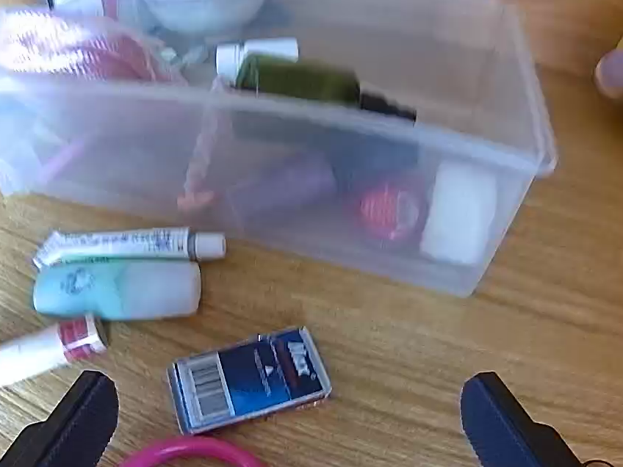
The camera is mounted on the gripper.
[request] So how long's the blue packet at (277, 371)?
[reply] 0.051 meters
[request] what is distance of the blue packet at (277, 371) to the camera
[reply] 0.148 meters
